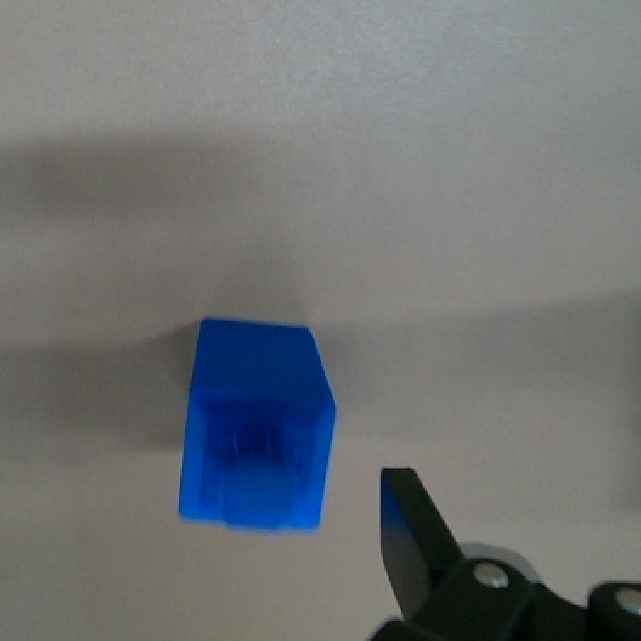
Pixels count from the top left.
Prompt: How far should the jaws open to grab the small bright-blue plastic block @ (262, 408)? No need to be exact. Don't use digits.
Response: Forty-three millimetres.

